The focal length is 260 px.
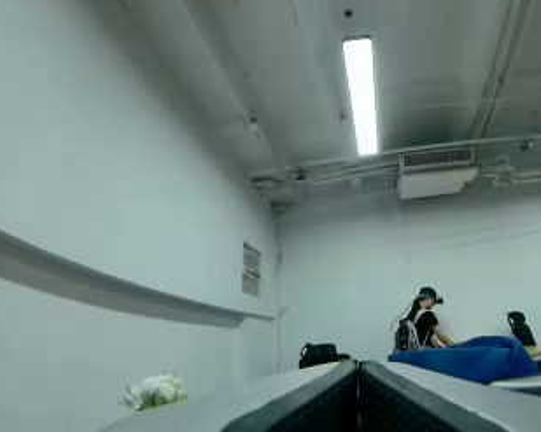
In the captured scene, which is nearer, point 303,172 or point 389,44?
point 389,44

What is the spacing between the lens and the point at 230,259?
8.643ft

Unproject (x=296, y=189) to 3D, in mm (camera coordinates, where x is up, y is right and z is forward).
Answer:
(368, 354, 3694)

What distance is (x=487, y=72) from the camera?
1.943 metres

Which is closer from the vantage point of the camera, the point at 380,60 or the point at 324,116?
the point at 380,60

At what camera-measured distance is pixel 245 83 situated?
233.0 cm

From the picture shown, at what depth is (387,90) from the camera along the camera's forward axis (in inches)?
95.01

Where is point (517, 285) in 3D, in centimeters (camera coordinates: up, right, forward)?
(-86.6, 298.1, 224.7)

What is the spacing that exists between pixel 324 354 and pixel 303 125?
7.691ft

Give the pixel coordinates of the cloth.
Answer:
(470,350)

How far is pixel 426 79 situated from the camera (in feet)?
7.234

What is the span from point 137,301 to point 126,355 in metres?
0.350

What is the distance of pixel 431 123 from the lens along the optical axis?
105.61 inches

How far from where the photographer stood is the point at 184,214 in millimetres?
2124

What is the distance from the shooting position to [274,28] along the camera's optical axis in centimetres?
192.7

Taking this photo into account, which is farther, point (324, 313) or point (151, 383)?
point (324, 313)

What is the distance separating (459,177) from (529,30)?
1875mm

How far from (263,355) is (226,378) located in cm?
67.4
